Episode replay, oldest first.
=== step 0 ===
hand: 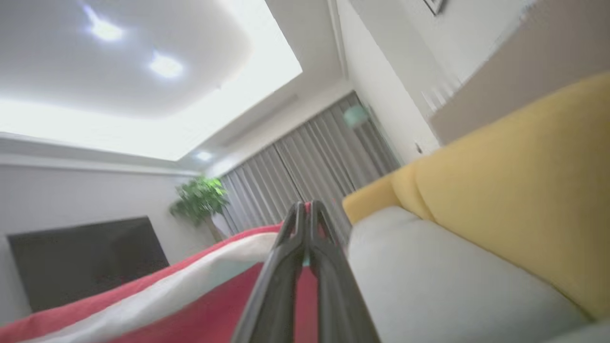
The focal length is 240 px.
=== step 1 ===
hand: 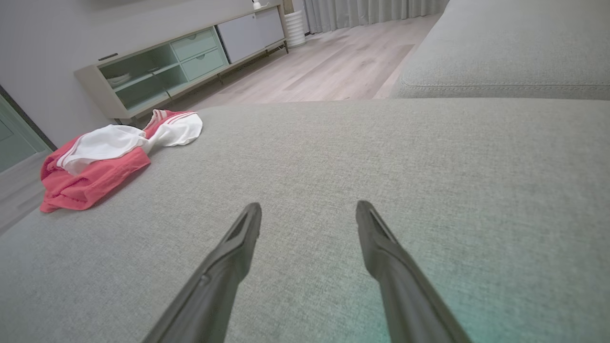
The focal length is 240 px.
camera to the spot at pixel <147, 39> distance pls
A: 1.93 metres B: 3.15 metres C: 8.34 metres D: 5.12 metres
A
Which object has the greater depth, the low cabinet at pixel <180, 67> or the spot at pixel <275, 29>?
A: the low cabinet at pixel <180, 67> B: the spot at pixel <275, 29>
B
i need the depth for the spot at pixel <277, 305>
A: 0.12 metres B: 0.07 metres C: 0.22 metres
A
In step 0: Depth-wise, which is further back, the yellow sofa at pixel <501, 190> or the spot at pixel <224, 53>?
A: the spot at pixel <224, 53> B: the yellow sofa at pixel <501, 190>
A
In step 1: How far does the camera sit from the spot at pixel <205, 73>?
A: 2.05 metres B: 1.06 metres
A
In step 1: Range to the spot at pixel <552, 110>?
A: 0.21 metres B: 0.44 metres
A
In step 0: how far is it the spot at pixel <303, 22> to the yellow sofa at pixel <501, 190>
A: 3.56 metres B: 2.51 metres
B
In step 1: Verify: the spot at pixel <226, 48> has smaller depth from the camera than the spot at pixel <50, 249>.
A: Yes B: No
B
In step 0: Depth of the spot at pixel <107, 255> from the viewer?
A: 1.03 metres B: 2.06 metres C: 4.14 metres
B
